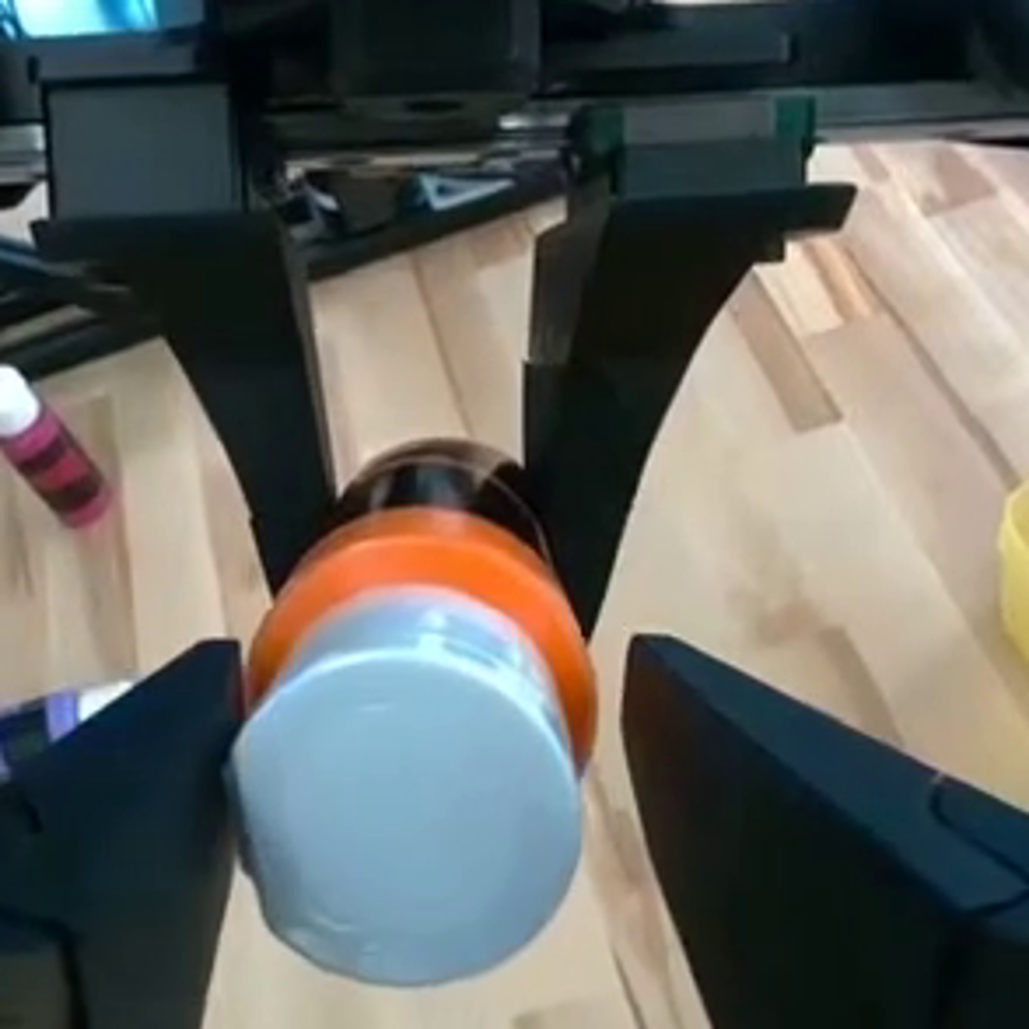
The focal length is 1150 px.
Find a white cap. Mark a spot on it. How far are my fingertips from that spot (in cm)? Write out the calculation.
Where the fingertips would meet: pixel (462, 693), depth ≈ 10.9 cm
White cap: pixel (407, 785), depth ≈ 8.1 cm
Forward = object depth − fingertip depth = 8.1 − 10.9 = -2.8 cm
Right of the fingertips ≈ -0.7 cm
Down from the fingertips ≈ 0.2 cm
Total distance = √(forward² + right² + down²) = √((-2.8)² + (-0.7)² + 0.2²) = 2.9 cm
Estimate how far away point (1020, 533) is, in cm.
42.6
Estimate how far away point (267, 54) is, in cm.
13.4
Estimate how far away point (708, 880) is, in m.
0.087
